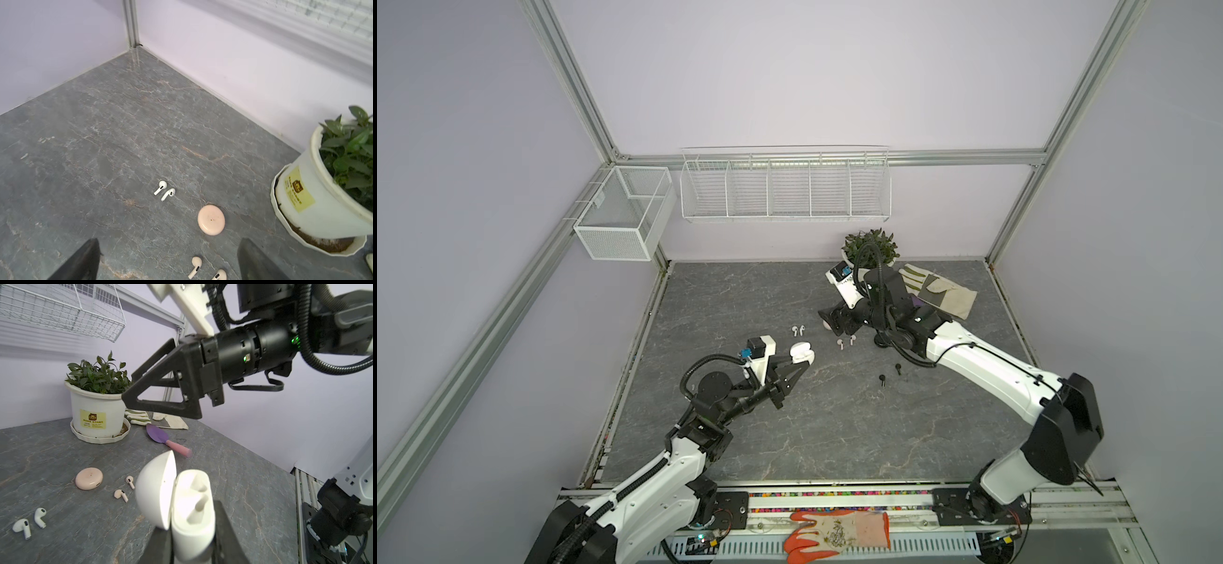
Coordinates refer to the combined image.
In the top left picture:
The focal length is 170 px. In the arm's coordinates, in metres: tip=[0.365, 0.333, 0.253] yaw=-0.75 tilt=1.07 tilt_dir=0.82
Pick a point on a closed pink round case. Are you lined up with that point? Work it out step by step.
Closed pink round case: pixel (211, 220)
Going straight down, the gripper lands at: (166, 267)
Offset right in the image ≈ 0.082 m
Offset up in the image ≈ 0.067 m
Image right, in the arm's axes = (cos(yaw), sin(yaw)) = (cos(-0.75), sin(-0.75)) = (0.732, -0.682)
Image up, in the arm's axes = (-sin(yaw), cos(yaw)) = (0.682, 0.732)
Move = offset right × image right + offset up × image up = 0.082 × (0.732, -0.682) + 0.067 × (0.682, 0.732) = (0.106, -0.007) m
New position = tip + move = (0.365, 0.333) + (0.106, -0.007) = (0.471, 0.326) m
Length of the move = √(0.106² + (-0.007)²) = 0.106 m
Lined up (within 0.02 m)? 0.106 ≥ 0.02, so no
